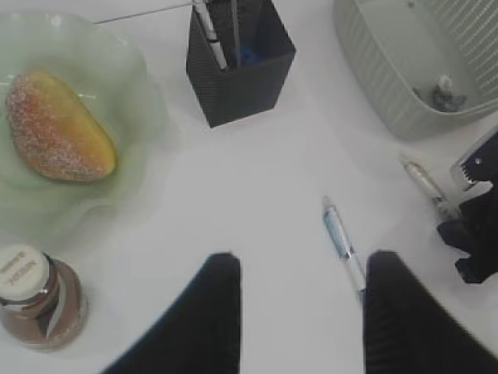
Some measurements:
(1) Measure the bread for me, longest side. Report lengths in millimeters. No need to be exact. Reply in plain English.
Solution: It's about 109 millimetres long.
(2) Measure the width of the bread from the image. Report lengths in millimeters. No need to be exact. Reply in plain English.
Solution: It measures about 67 millimetres.
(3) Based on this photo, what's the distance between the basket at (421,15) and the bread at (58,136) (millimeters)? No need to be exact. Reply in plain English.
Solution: Best guess: 441 millimetres.
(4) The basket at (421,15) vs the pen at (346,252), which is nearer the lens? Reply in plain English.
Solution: The pen, it seems.
